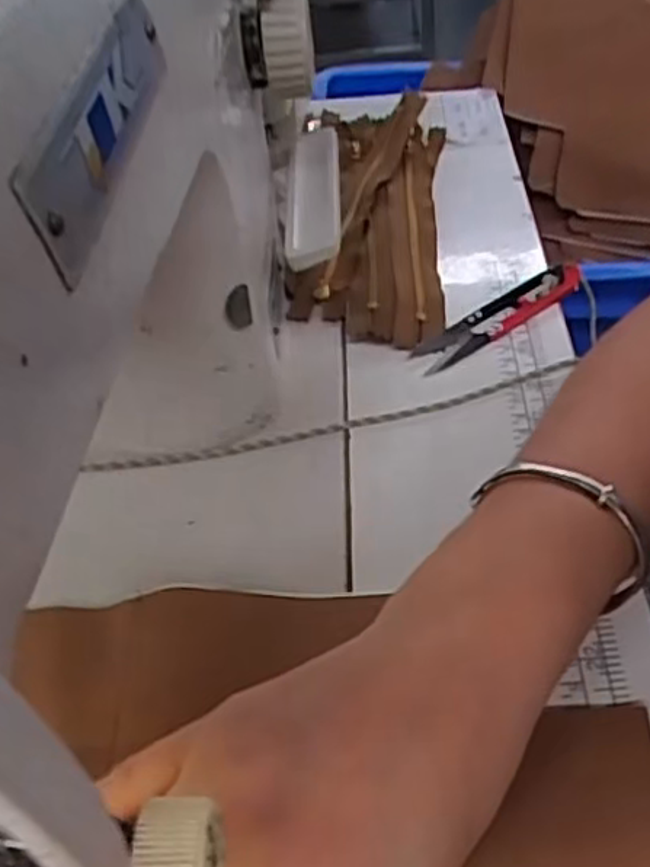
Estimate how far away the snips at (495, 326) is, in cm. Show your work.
Opposite edges: (415, 358), (572, 264)
Actual size ≈ 9.4 cm
Size in the image = √((572 - 415)² + (358 - 264)²) = 183 px
Focal length ≈ 880 px
Depth = focal length × actual size / size in the image = 880 × 9.4 / 183 = 45.2 cm
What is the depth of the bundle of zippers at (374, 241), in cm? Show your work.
Opposite edges: (406, 93), (406, 350)
Actual size ≈ 14.9 cm
Size in the image = 350 - 93 = 257 px
Depth = focal length × actual size / size in the image = 880 × 14.9 / 257 = 51.0 cm
